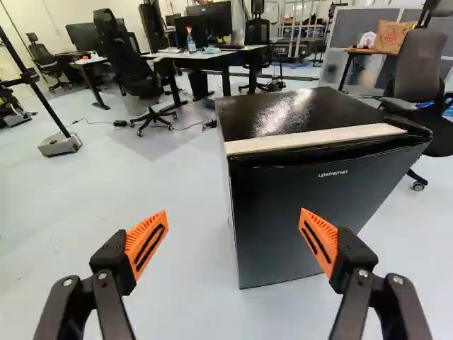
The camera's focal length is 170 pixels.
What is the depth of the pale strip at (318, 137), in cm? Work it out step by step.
Actual size: about 41.9 cm
Edges: (224, 149), (399, 127)
Size in the image = sqrt((399 - 224)^2 + (149 - 127)^2) = 176 px
Distance = focal length * actual size / size in the image = 170 * 41.9 / 176 = 40.5 cm
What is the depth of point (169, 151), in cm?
183.8
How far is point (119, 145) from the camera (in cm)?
200.6
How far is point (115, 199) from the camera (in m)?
1.343
